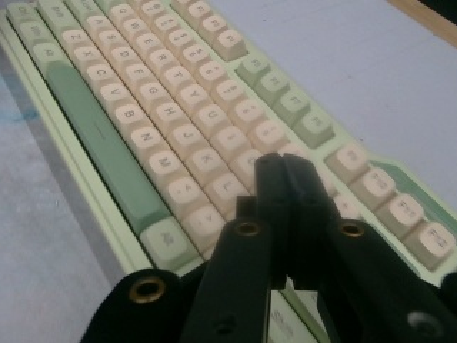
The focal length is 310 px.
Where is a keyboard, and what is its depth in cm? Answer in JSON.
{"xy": [167, 103], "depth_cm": 17.6}
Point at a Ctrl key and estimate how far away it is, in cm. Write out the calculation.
Location: (170, 249)
Opposite edges: (154, 225), (182, 266)
Apparent size = √((182 − 154)² + (266 − 225)²) = 50 px
True size ≈ 2.2 cm
Distance = focal length × true size ÷ apparent size = 310 × 2.2 ÷ 50 = 13.6 cm
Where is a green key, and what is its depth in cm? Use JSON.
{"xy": [140, 203], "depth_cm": 14.3}
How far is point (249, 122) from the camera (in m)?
0.17
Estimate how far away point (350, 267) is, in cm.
6.2
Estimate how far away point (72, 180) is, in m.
0.17
